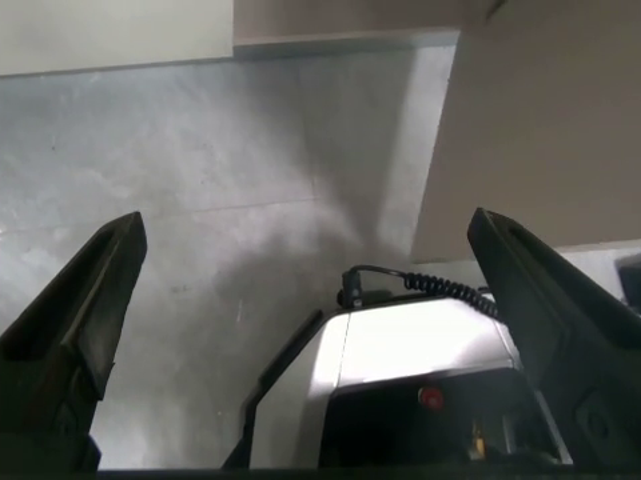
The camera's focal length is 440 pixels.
**Question:** What's the distance from my viewpoint to the spot at (407, 160)? Report lengths in mm. Reply in plain English.
**Answer:** It's 813 mm away.

**Question:** Check the photo: how much farther is the spot at (234, 279) than the spot at (55, 54)? Report lengths in mm. Reply in plain English.
**Answer:** by 206 mm

**Question:** In three-dimensional space, how far apart are the spot at (294, 426) and the spot at (327, 76)? Report lengths in mm. Reply in plain English.
**Answer:** Approximately 588 mm.

**Question:** Depth check: which is nearer the camera, the spot at (294, 426) or the spot at (207, 150)? Reply in plain English.
**Answer:** The spot at (294, 426) is in front.

**Question:** What's the depth to the spot at (327, 76)? Report lengths in mm. Reply in plain English.
**Answer:** 792 mm or so.

**Question:** Could you tell me how far apart the spot at (55, 54) and the spot at (239, 187) really are? Report lengths in mm. Reply in plain English.
**Answer:** It's about 333 mm.

**Question:** Calculate the distance from the spot at (207, 150) to the spot at (407, 160). Report lengths in mm. Reply in plain English.
**Answer:** My estimate is 359 mm.

